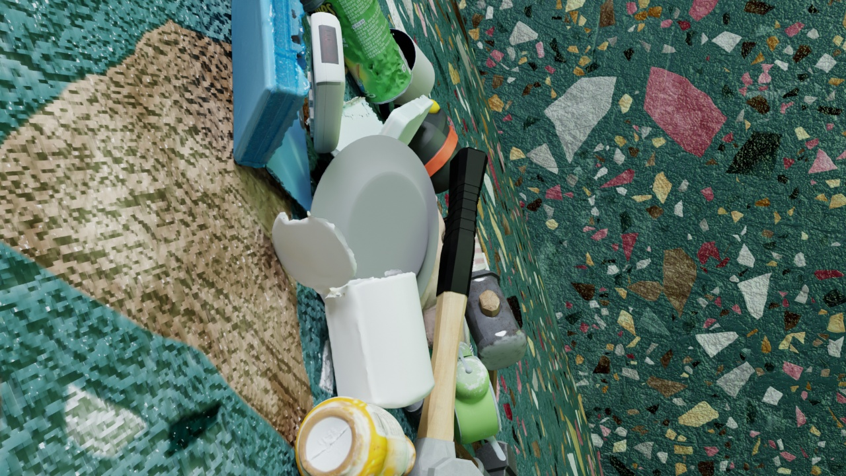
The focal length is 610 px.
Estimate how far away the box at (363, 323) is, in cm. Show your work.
Edge pixels: (319, 218), (402, 407)
Physical size across the view ≈ 15.7 cm
Size in the image = √((402 − 319)² + (407 − 218)²) = 206 px
Distance from the camera = focal length × physical size / size in the image = 610 × 15.7 / 206 = 46.5 cm
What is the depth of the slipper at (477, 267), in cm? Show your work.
Edge pixels: (478, 228), (461, 347)
Physical size across the view ≈ 16.6 cm
Size in the image = √((478 − 461)² + (347 − 228)²) = 120 px
Distance from the camera = focal length × physical size / size in the image = 610 × 16.6 / 120 = 84.4 cm
